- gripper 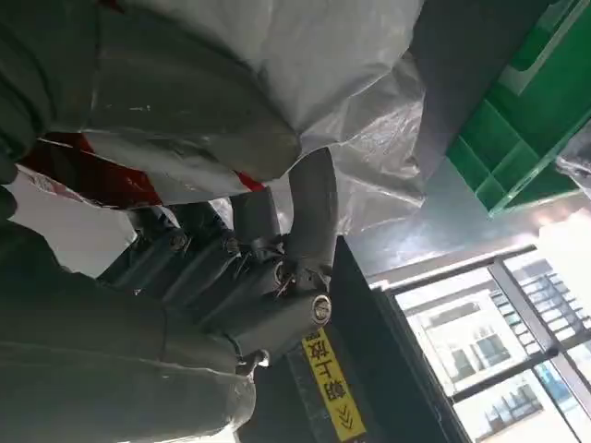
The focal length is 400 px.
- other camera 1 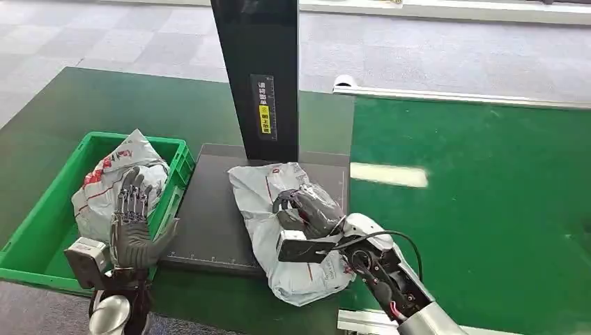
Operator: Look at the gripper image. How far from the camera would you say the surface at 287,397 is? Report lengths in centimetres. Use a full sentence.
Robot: The camera is separated from the surface at 287,397 by 29.3 centimeters.
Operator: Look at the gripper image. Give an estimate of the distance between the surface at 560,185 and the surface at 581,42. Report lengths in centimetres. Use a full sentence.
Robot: The straight-line distance between the surface at 560,185 and the surface at 581,42 is 15.6 centimeters.
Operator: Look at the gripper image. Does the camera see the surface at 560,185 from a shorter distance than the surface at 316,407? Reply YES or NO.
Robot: NO
